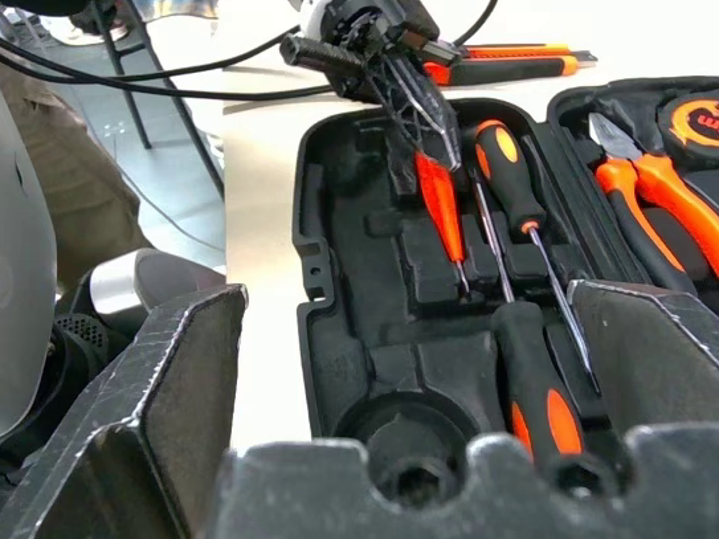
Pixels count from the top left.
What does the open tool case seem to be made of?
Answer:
Black molded plastic
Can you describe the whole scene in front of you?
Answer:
An open black case of hand tools sits on a pale table, holding screwdrivers, pliers and a tape measure with orange and black coloring. Another robotic gripper reaches in from above at a small red-orange tool, with black cables trailing off to the left. My own dark gripper jaws frame the bottom of the view, and a grey floor and part of a person's clothing are visible on the left.
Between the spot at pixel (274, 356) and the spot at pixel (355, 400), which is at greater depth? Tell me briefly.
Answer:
The more distant is the spot at pixel (274, 356).
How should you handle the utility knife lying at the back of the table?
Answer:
Grip its handle, away from the blade end
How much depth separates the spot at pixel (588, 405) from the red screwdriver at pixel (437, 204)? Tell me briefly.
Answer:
Just about 66 millimeters.
